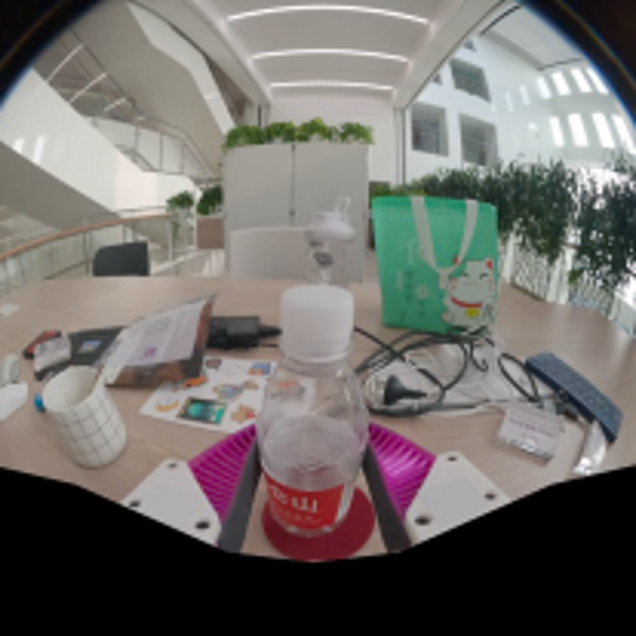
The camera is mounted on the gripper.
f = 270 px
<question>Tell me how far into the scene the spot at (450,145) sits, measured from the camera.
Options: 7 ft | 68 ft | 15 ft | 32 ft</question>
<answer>15 ft</answer>
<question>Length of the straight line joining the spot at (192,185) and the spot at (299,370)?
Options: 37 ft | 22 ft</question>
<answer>22 ft</answer>
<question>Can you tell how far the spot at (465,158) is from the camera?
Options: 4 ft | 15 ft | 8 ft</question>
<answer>15 ft</answer>
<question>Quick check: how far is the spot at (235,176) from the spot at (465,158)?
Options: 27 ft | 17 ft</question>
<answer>17 ft</answer>
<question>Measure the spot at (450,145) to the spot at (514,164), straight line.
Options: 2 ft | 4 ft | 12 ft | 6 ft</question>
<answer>12 ft</answer>
